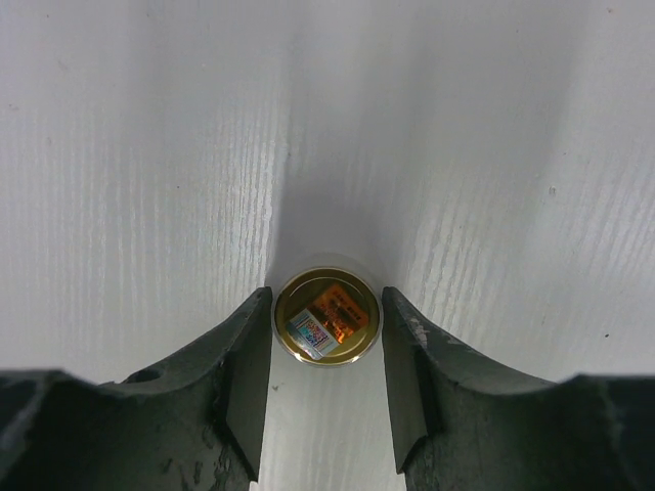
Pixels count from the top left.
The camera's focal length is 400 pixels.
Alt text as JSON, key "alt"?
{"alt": "Round gold-coloured object with an orange and white label between two dark gripper fingers, over a pale surface"}

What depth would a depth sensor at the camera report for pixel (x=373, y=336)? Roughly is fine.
Around 140mm

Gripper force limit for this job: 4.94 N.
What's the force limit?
The gripper force limit is 4.94 N.

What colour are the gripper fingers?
The gripper fingers are black or dark grey.

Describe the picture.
Two dark gripper fingers are on either side of a round, shiny object with a printed label, above a pale, faintly lined surface.

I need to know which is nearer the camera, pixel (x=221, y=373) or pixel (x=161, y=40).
Pixel (x=221, y=373)

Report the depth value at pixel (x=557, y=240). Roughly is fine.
Around 142mm

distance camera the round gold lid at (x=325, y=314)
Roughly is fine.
Around 138mm

